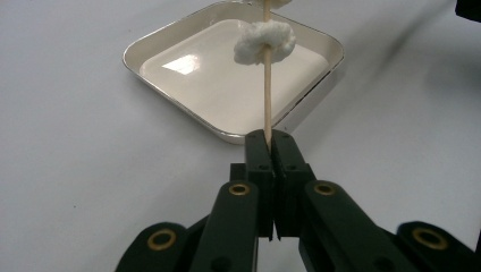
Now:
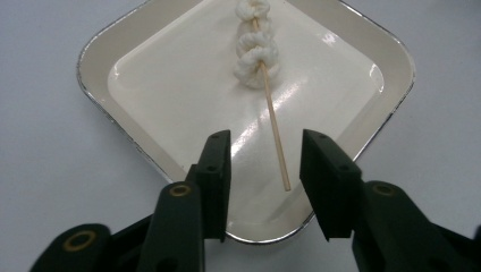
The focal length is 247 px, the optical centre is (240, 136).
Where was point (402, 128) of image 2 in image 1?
[344, 89]
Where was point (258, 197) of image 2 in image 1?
[244, 126]
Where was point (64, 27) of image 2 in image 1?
[111, 46]
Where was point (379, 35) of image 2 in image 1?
[320, 37]
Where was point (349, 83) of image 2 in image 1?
[305, 66]
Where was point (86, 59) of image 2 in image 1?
[129, 52]
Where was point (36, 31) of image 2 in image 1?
[93, 48]
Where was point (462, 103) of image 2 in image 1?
[384, 75]
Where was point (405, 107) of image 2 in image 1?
[345, 78]
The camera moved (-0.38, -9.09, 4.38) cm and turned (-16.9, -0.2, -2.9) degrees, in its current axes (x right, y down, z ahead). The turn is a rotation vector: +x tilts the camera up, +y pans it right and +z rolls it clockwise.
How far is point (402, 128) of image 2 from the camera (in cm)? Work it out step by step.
Same point in image 1: (344, 89)
Lens distortion: small
Corrected for the turn = (344, 89) rotated by (16.9, 0.2, 2.9) degrees = (361, 13)
Disparity in y = 13 - 128 = -115 px
Pixels from centre = 13 - 136 = -123 px
Depth = (focal length * move down - pixels from centre * move ahead) / disparity = (247 * (-9.09) - (-123) * 4.38) / (-115) = (-2245.23 - (-538.74)) / (-115) = -1706.49 / (-115) = 14.8 cm
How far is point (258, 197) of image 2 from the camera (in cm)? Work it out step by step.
Same point in image 1: (244, 126)
Lens distortion: small
Corrected for the turn = (244, 126) rotated by (16.9, 0.2, 2.9) degrees = (248, 50)
Disparity in y = 50 - 197 = -147 px
Pixels from centre = 50 - 136 = -86 px
Depth = (focal length * move down - pixels from centre * move ahead) / disparity = (247 * (-9.09) - (-86) * 4.38) / (-147) = (-2245.23 - (-376.68)) / (-147) = -1868.55 / (-147) = 12.7 cm
